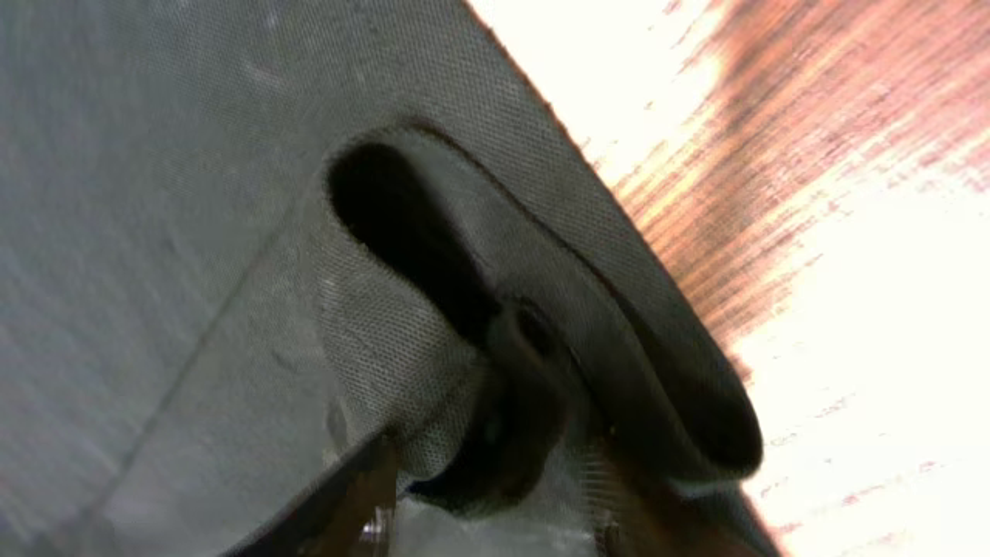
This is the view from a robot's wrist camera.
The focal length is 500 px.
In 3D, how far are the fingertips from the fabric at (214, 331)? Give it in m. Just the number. 0.095
